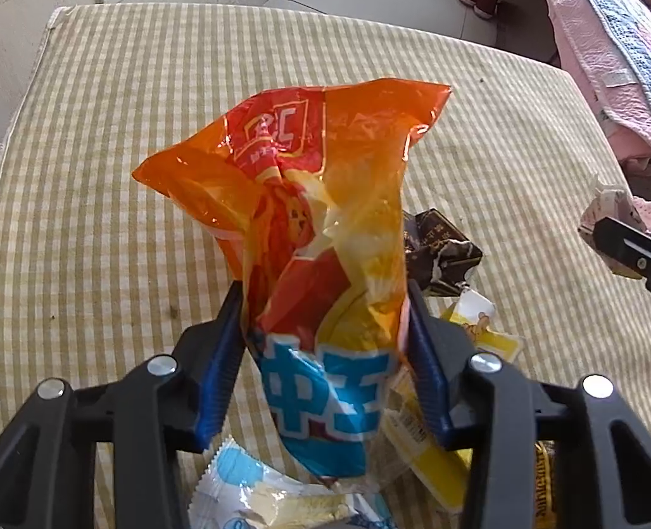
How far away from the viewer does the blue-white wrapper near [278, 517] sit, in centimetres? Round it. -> 14cm.
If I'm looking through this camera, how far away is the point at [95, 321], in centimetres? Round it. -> 17cm.
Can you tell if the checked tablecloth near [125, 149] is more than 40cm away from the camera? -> No.
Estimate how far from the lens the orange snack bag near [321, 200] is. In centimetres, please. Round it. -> 10cm.
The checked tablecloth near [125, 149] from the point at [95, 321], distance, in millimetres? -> 103mm.
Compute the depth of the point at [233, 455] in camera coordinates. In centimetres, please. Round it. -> 16cm.
